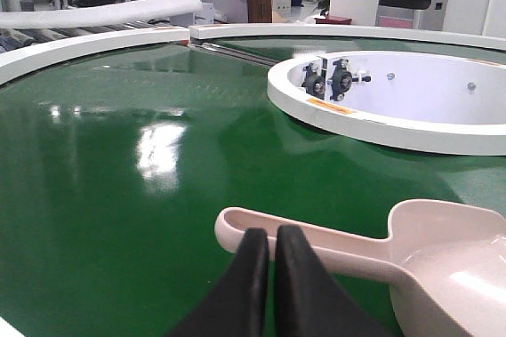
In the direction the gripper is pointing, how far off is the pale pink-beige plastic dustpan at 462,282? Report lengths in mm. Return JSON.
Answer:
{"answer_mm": 194}
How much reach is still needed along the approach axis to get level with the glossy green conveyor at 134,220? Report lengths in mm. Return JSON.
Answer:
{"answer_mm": 278}
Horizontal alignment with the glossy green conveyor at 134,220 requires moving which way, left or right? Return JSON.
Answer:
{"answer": "left"}
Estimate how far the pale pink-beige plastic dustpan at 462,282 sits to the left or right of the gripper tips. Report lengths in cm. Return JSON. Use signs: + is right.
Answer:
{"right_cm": 16.2}
